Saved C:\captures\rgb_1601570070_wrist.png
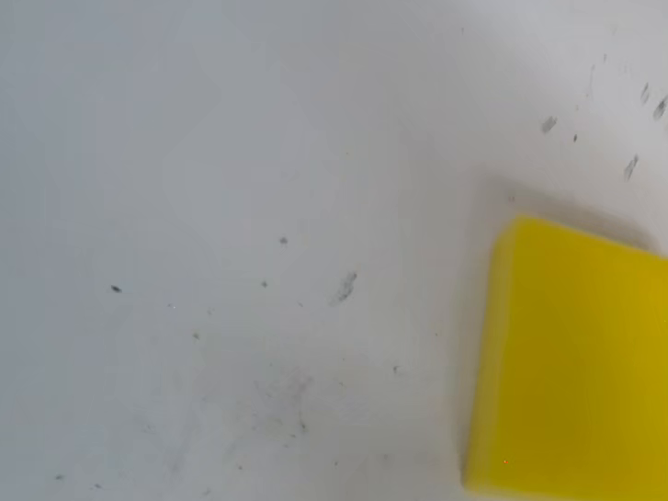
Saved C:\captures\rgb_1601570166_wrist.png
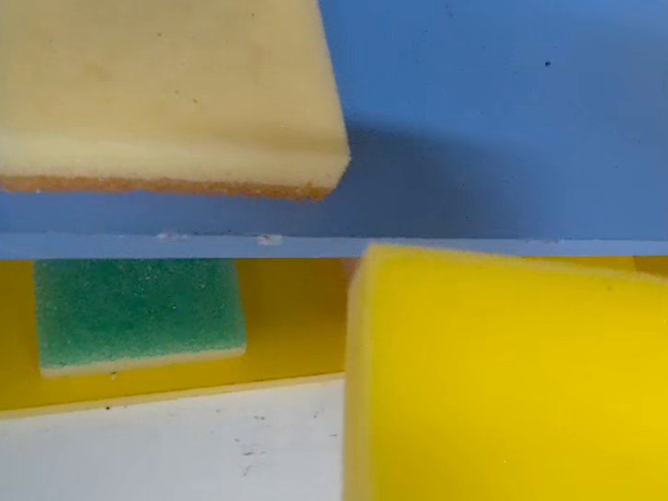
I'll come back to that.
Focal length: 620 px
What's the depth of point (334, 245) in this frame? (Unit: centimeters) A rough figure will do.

17 cm, roughly.

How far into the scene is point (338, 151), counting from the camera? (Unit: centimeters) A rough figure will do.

I'd say 16 cm.

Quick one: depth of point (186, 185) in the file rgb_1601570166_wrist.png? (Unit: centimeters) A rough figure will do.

Around 16 cm.

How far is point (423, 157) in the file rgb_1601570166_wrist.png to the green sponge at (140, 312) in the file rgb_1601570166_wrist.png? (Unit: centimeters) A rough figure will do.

The distance is about 13 cm.

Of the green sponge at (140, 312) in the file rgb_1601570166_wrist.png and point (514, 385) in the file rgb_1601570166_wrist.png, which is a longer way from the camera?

It would be the green sponge at (140, 312) in the file rgb_1601570166_wrist.png.

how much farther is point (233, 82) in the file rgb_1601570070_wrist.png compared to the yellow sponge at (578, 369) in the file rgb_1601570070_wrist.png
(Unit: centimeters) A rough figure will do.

Just about 5 cm.

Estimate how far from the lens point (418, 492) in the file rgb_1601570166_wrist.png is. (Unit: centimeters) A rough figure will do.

The camera is 8 cm from point (418, 492) in the file rgb_1601570166_wrist.png.

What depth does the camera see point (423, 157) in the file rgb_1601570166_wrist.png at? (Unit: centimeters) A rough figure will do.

I'd say 19 cm.

